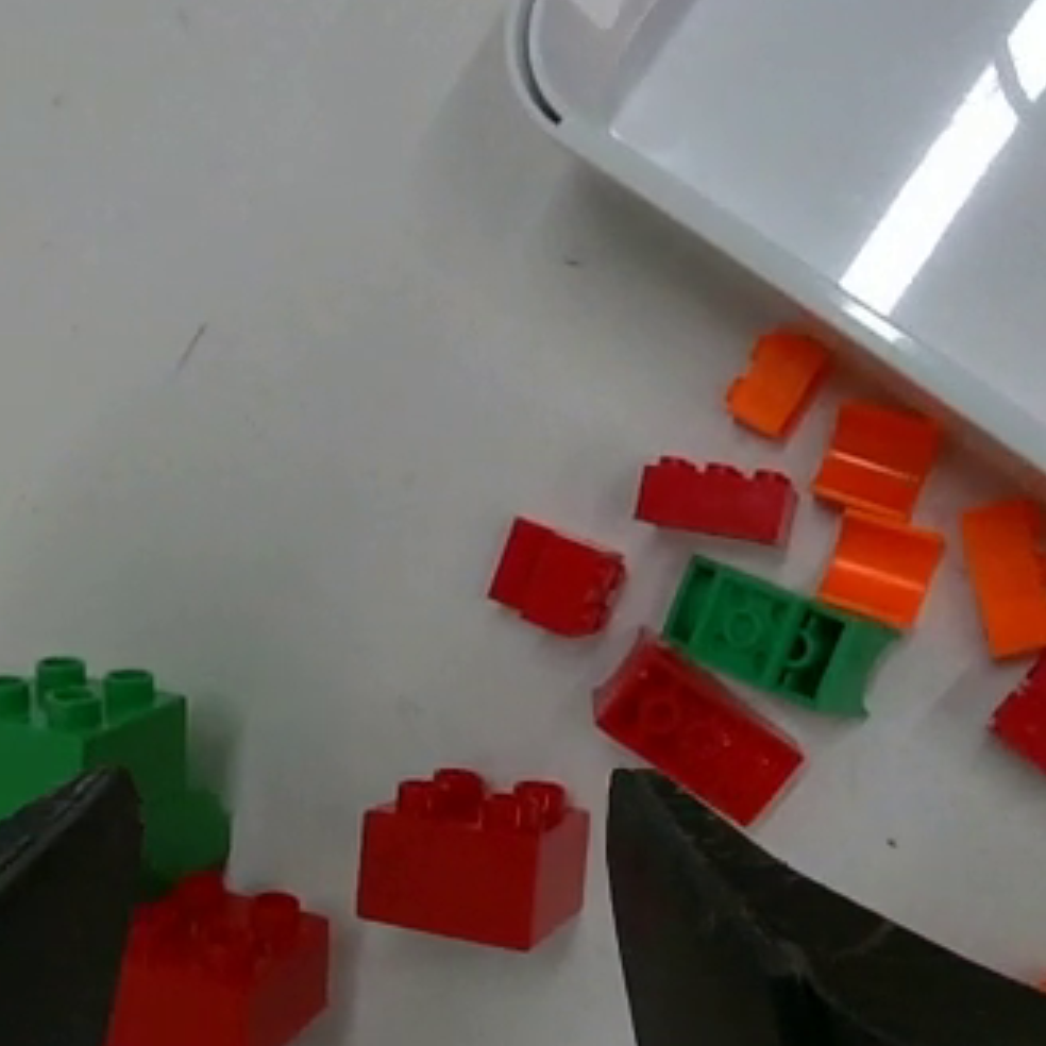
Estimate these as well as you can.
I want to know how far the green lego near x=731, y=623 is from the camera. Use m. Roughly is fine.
That's 0.20 m.
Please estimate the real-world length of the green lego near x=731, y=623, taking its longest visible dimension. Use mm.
Somewhere around 34 mm.
